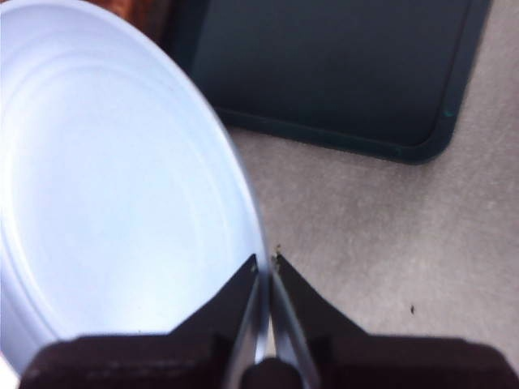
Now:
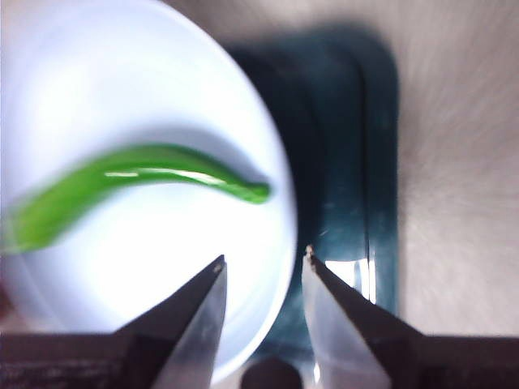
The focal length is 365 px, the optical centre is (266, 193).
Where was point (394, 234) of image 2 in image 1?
[470, 69]
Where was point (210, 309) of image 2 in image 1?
on the gripper
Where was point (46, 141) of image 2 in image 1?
out of view
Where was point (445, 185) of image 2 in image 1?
[506, 47]
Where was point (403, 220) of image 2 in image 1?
[477, 63]
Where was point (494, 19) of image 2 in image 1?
out of view
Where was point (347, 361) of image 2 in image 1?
on the gripper
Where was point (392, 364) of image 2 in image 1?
on the gripper
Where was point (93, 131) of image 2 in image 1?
out of view
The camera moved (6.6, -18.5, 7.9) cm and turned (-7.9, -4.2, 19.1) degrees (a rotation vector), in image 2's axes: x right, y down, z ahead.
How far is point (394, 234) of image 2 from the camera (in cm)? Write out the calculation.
Match in image 1: (470, 69)
Lens distortion: small
With the camera's turn undone = (470, 69) rotated by (7.9, 4.2, -19.1) degrees = (455, -70)
Disparity in y = -70 - 234 = -304 px
Pixels from centre = -70 - 193 = -263 px
Depth = (focal length * move down - pixels from centre * move ahead) / disparity = (365 * (-18.5) - (-263) * 7.9) / (-304) = (-6752.5 - (-2077.7)) / (-304) = -4674.8 / (-304) = 15.4 cm
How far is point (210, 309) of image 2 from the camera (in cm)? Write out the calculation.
Match in image 1: it moves with the camera, so can't triangulate
Estimated depth ≈ 10.2 cm
